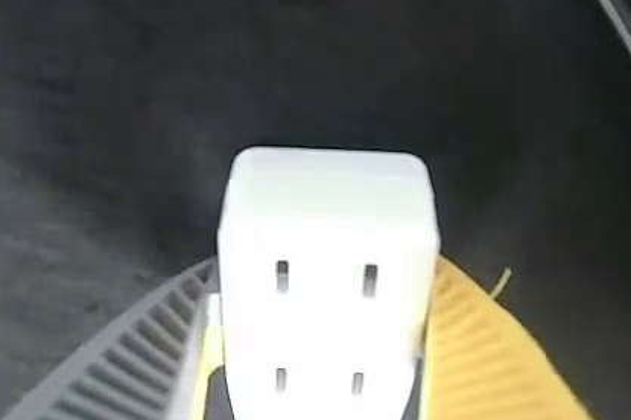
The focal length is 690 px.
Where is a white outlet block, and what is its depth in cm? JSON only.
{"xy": [326, 294], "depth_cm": 10.5}
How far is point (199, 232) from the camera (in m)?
0.119
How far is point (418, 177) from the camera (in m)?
0.106
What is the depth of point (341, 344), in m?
0.112
